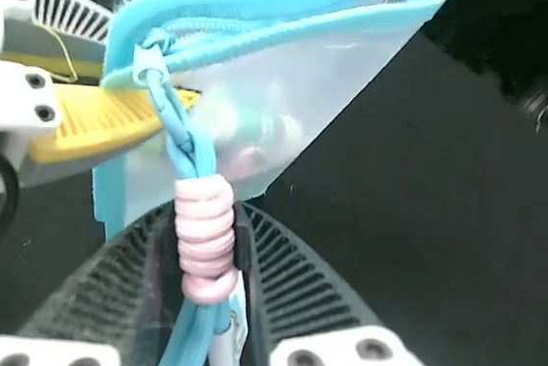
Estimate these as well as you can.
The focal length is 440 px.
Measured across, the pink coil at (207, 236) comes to 1.6 centimeters.
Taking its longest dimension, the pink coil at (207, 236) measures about 3.4 centimeters.
